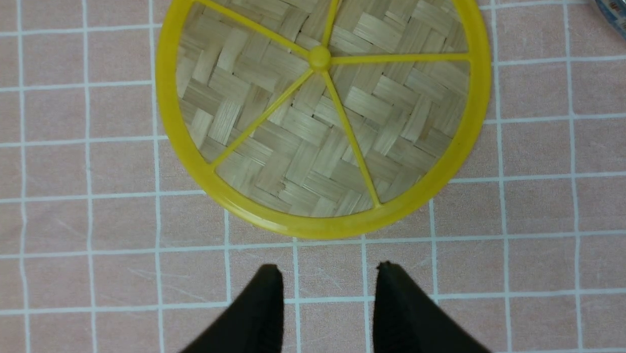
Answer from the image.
The vector from the lid at [321, 123] to point [415, 206] has a length of 3.1 in.
The distance between the camera and the lid at [321, 123] comes out to 11.2 in.
In this image, the depth of point [21, 63] is roughly 12.7 in.
Point [415, 206] lies at roughly 11.5 in from the camera.
Depth comparison of point [370, 266] and point [434, 338]: the farther is point [370, 266].
The real-world distance between point [490, 197] and point [370, 266] is approximately 3.7 in.
Along the camera's viewing axis, point [499, 256] is 12.0 in out.
Taking depth into account, point [283, 27] and point [434, 338] are 9.5 in apart.
